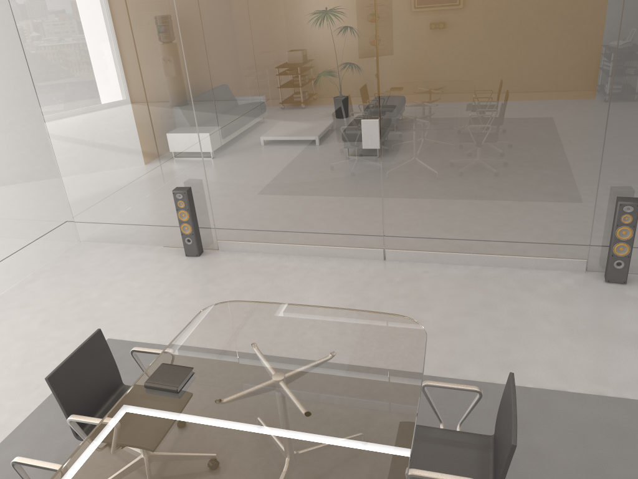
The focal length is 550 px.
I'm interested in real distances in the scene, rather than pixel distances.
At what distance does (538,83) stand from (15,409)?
4.35m

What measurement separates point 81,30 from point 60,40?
269mm

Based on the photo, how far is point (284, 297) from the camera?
4695 millimetres

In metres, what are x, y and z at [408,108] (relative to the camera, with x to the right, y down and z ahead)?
(0.73, -1.06, 4.49)

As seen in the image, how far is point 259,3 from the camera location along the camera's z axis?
4458 mm

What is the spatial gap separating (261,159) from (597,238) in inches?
116

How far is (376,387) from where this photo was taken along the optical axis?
2.52 metres

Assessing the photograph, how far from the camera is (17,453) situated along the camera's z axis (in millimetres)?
3312

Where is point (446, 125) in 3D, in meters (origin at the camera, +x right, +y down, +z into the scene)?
(1.03, -0.92, 4.46)

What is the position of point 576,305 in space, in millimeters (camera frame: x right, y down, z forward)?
(1967, 508, 4228)

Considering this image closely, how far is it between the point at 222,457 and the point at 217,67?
11.6 ft

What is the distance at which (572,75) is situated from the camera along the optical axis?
405 centimetres

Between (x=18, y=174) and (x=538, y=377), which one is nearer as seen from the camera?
(x=538, y=377)

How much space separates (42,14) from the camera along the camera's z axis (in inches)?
199

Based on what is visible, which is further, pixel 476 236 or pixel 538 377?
pixel 476 236

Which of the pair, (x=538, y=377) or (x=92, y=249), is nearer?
(x=538, y=377)

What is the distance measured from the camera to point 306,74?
4.60 meters

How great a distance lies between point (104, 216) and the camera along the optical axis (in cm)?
589

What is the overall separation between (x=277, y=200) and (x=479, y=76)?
2.08m

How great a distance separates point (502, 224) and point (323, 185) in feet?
5.21

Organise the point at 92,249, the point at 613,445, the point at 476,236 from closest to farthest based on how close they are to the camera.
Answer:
the point at 613,445 → the point at 476,236 → the point at 92,249

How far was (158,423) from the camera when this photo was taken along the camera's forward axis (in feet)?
7.93

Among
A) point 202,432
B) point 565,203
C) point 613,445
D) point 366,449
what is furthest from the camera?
point 565,203
